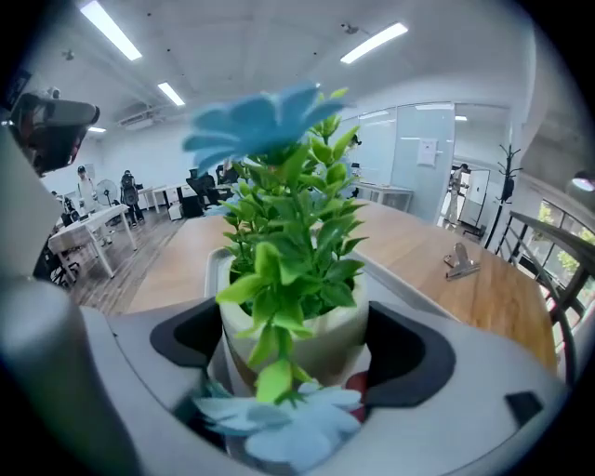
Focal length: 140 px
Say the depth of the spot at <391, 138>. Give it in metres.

About 2.262m from the camera.

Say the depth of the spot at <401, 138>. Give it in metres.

About 2.076m from the camera.

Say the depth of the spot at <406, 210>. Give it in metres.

About 2.358m from the camera.

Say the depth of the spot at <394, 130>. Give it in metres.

About 2.135m from the camera.

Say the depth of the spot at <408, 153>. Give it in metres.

About 2.043m from the camera.

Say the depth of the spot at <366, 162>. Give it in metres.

About 3.044m from the camera.

